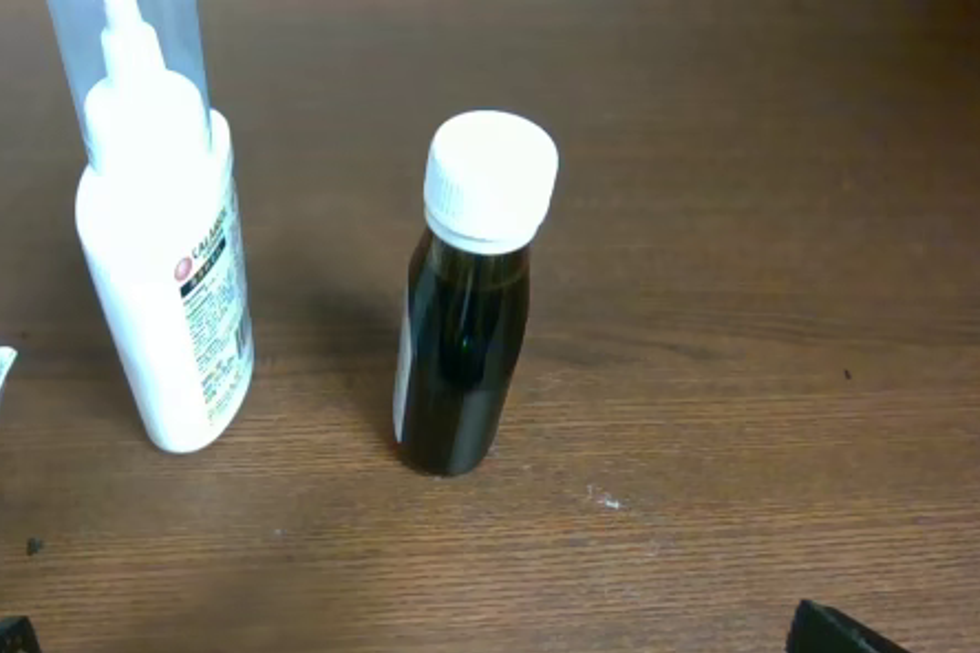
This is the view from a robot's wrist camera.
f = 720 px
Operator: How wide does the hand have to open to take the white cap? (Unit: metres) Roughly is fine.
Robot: 0.03 metres, roughly.
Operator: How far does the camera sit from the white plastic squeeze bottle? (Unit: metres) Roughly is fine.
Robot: Its depth is about 0.18 metres.
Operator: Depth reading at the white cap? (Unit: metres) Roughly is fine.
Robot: Maybe 0.16 metres.
